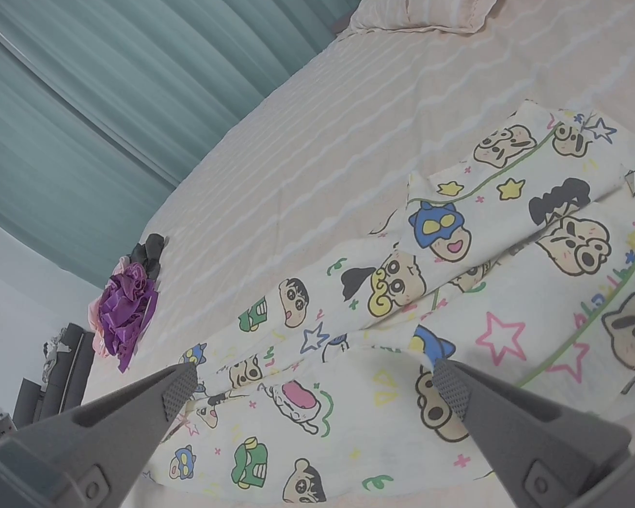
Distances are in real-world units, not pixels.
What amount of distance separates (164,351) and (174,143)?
1453 mm

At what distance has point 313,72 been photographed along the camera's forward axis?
2.499 feet

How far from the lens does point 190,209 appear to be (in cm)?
77.1

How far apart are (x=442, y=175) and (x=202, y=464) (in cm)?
36.7

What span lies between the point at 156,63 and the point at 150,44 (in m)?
0.12

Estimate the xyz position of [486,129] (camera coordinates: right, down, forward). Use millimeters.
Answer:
(166, -119, 200)

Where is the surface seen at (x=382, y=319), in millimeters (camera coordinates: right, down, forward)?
(45, 45, 168)

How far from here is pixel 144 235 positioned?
4.215ft

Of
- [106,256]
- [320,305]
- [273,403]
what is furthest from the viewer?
[106,256]

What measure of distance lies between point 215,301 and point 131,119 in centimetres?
155.6

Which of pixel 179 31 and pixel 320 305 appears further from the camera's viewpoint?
pixel 179 31

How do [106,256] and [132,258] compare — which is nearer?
[132,258]

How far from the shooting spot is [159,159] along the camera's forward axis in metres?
1.39

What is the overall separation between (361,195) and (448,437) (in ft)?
0.75

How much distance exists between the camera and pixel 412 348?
0.421 feet

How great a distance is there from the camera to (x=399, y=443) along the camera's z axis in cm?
11.8

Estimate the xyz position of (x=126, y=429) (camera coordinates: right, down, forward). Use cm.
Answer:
(-4.9, 4.6, 4.7)

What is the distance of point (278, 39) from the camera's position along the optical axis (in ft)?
3.59

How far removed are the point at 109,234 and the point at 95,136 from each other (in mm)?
838

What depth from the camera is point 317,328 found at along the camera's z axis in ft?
0.63

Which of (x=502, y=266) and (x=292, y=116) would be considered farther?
(x=292, y=116)

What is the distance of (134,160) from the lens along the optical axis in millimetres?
1353

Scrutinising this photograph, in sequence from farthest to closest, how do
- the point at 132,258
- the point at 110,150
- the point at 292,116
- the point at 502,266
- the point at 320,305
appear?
the point at 110,150 → the point at 132,258 → the point at 292,116 → the point at 320,305 → the point at 502,266
